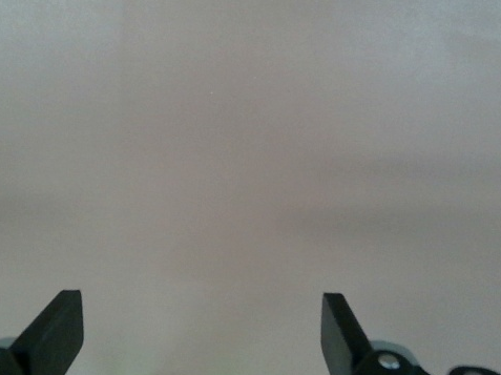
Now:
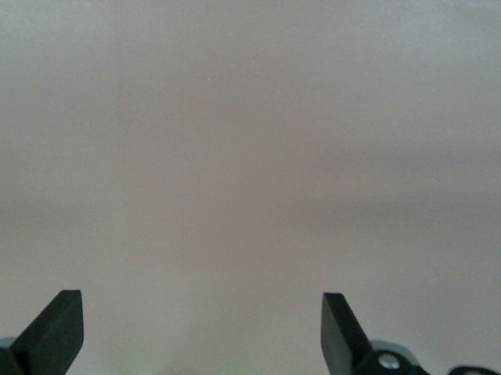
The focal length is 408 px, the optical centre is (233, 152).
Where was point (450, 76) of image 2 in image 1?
[443, 99]
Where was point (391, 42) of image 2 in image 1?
[388, 65]
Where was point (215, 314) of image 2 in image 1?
[207, 322]
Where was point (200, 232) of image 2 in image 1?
[195, 241]
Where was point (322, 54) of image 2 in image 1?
[322, 73]
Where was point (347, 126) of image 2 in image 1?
[343, 144]
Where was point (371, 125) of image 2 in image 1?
[366, 144]
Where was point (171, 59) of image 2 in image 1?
[175, 71]
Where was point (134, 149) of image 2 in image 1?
[135, 157]
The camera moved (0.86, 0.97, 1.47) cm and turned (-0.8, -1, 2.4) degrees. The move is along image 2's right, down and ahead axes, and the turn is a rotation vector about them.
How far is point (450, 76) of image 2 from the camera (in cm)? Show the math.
Match in image 1: (443, 99)
Lens distortion: small
Without the rotation = (443, 99) rotated by (0.8, 1, -2.4) degrees = (450, 84)
Shift in y = 84 - 76 = 8 px, too small to triangulate
Depth ≈ 57.4 cm
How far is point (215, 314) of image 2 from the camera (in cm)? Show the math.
Match in image 1: (207, 322)
Lens distortion: small
Without the rotation = (207, 322) rotated by (0.8, 1, -2.4) degrees = (221, 316)
Shift in x = 221 - 215 = 6 px, too small to triangulate
Depth ≈ 66.2 cm
